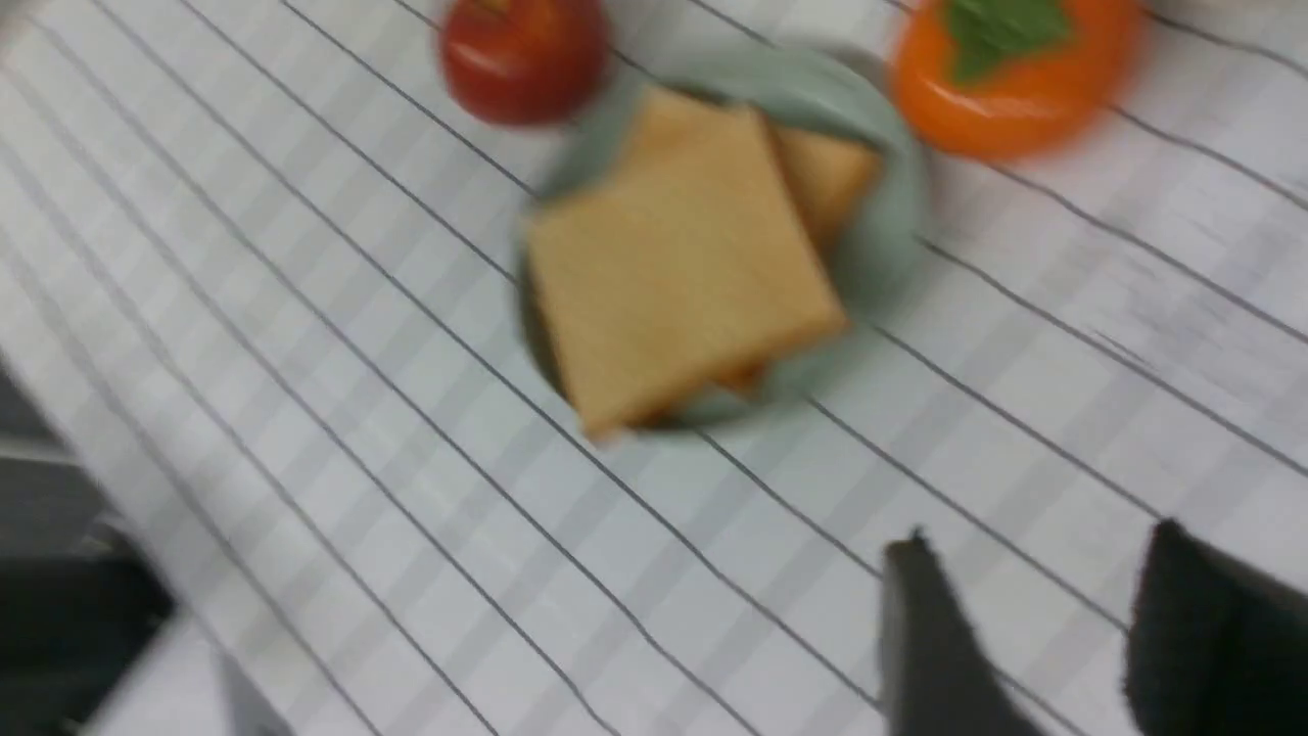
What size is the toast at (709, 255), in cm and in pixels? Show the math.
True size: about 11.9 cm
Endpoints: (548, 329), (798, 215)
Size in pixels = sqrt((798 - 548)^2 + (329 - 215)^2) = 275 px
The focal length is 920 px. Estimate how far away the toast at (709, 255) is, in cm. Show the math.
Distance = focal length * true size / size in pixels = 920 * 11.9 / 275 = 39.8 cm
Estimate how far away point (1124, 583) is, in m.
0.34
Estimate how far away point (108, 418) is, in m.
0.57
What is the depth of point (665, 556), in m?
0.41
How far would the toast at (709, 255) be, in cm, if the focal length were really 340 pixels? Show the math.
Distance = focal length * true size / size in pixels = 340 * 11.9 / 275 = 14.7 cm
